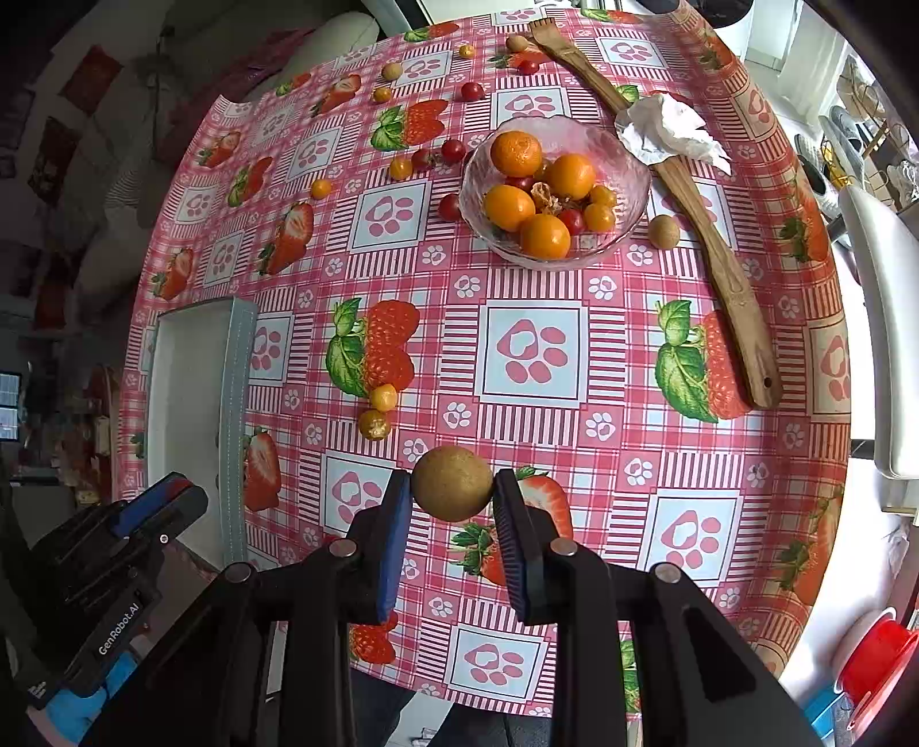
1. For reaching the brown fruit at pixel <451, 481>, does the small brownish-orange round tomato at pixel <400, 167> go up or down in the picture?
down
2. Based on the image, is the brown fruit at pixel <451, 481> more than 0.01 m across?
yep
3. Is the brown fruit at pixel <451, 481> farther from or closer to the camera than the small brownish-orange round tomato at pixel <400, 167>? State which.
closer
